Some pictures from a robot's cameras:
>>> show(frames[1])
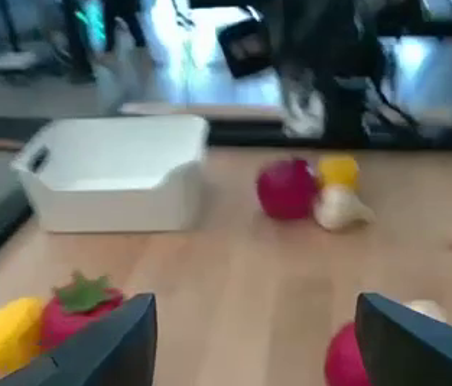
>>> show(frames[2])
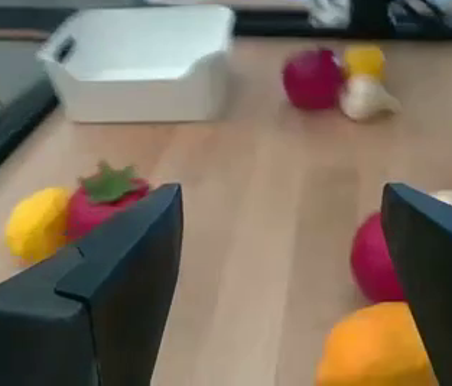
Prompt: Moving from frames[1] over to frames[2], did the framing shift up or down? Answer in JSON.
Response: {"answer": "down"}

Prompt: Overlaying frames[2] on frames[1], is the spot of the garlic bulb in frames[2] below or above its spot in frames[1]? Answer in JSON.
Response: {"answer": "above"}

